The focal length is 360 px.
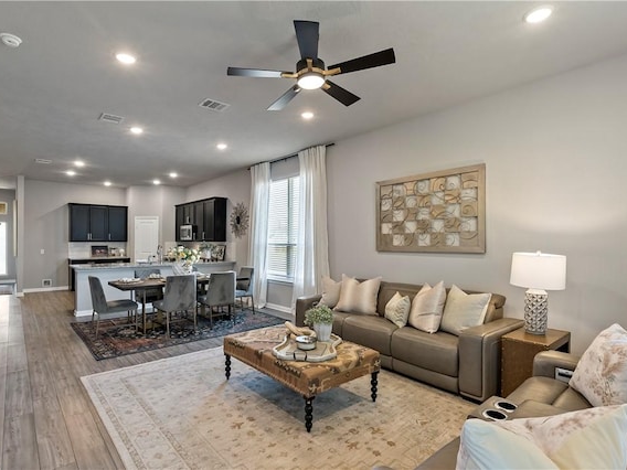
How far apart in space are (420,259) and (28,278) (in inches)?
402

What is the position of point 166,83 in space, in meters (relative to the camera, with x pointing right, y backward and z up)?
(-1.49, -3.56, 1.53)

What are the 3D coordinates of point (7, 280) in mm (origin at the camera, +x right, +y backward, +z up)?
(-9968, -11314, -1486)

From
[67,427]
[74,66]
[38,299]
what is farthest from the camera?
[38,299]

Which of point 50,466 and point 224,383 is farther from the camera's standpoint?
point 224,383

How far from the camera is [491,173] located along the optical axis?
159 inches

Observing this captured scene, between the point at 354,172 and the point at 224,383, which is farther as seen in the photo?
the point at 354,172

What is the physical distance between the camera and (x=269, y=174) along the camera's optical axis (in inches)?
283

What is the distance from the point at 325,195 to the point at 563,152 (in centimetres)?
325

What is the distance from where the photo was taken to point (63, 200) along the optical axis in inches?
389

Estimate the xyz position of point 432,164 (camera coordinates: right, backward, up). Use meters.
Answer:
(1.49, -4.54, 0.89)

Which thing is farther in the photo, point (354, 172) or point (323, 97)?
point (354, 172)

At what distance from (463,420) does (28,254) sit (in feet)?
36.1

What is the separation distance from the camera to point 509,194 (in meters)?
3.90

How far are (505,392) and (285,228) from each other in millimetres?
4666

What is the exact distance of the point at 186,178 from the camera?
30.0 ft

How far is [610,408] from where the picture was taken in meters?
1.18

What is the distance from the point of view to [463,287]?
168 inches

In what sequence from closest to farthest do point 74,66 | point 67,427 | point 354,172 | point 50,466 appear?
1. point 50,466
2. point 67,427
3. point 74,66
4. point 354,172

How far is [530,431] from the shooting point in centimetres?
128

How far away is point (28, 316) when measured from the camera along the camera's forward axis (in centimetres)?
640

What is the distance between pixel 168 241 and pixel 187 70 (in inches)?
320

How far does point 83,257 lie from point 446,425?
10.6 meters
